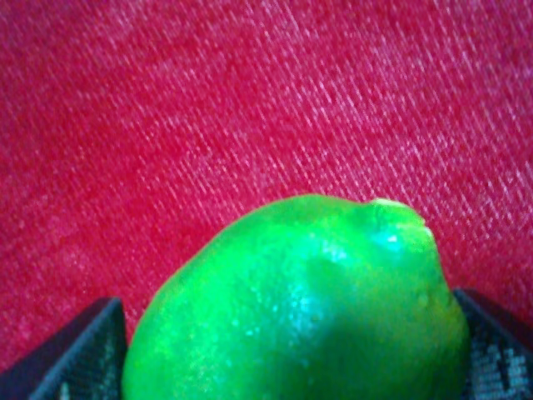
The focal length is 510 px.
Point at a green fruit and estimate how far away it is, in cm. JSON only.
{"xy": [319, 297], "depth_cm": 8.1}
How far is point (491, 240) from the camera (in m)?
0.138
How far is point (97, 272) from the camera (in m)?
0.153
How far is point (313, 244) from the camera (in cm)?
8.7
